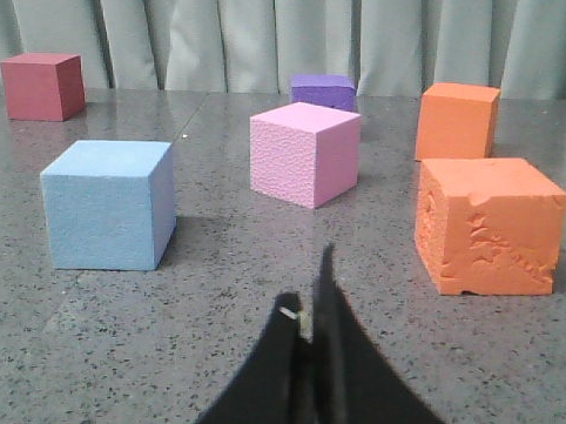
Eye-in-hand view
distance from camera to the surface at (x=87, y=247)? A rough figure will do.
Answer:
The distance from the camera to the surface at (x=87, y=247) is 34 cm.
Any idea how far the surface at (x=230, y=277) is from the surface at (x=473, y=176)? A rough figure will do.
Answer:
The real-world distance between the surface at (x=230, y=277) and the surface at (x=473, y=176) is approximately 15 cm.
Answer this for the image: the surface at (x=82, y=246) closer to the camera than the surface at (x=184, y=168)? Write 1 for yes and 0 for no.
Answer:
1
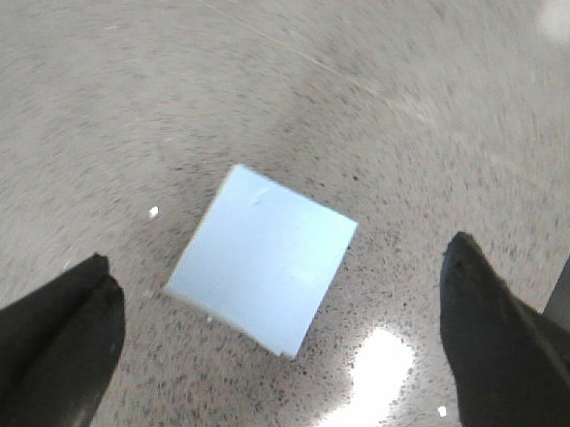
distance from camera to the surface at (x=127, y=64)? A rough figure will do.
Answer:
The distance from the camera to the surface at (x=127, y=64) is 36 cm.
Any idea how far the surface at (x=122, y=333) is from the surface at (x=91, y=193)? A rough figure will do.
Answer:
The real-world distance between the surface at (x=122, y=333) and the surface at (x=91, y=193) is approximately 25 cm.
Answer this for the image: the surface at (x=91, y=193) closer to the camera than the surface at (x=122, y=333)? Write 1 for yes and 0 for no.
Answer:
0
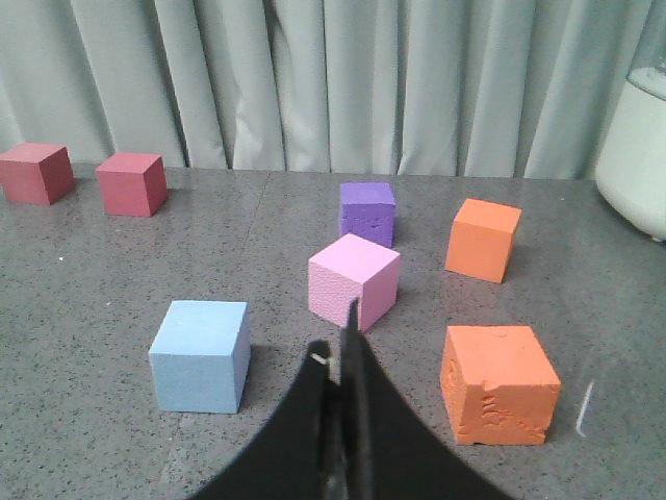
distance from camera to the surface at (x=510, y=50)? A rough figure will do.
Answer:
The distance from the camera to the surface at (x=510, y=50) is 68 cm.
Any idea how far the surface at (x=342, y=222) is from the surface at (x=185, y=168)? A rough figure will do.
Answer:
The real-world distance between the surface at (x=342, y=222) and the surface at (x=185, y=168) is approximately 33 cm.
Answer this for the image: the surface at (x=185, y=168) closer to the camera than the surface at (x=251, y=457)? Write 1 for yes and 0 for no.
Answer:
0
